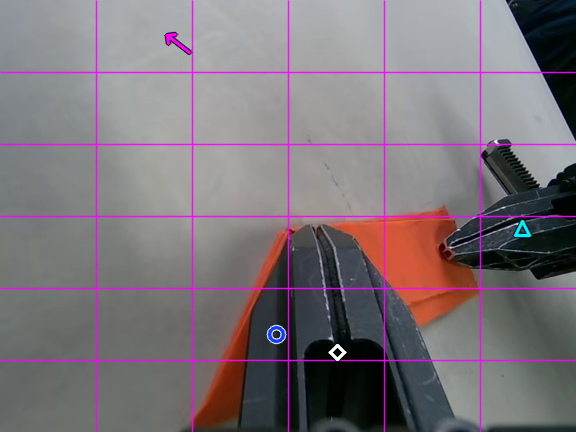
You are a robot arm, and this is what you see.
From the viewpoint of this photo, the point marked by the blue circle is 0.061 m away.
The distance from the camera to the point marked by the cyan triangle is 0.141 m.
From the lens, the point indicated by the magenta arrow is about 0.101 m away.
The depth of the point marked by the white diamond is 0.061 m.
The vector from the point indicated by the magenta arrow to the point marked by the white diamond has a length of 0.095 m.
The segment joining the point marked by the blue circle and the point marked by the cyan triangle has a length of 0.126 m.
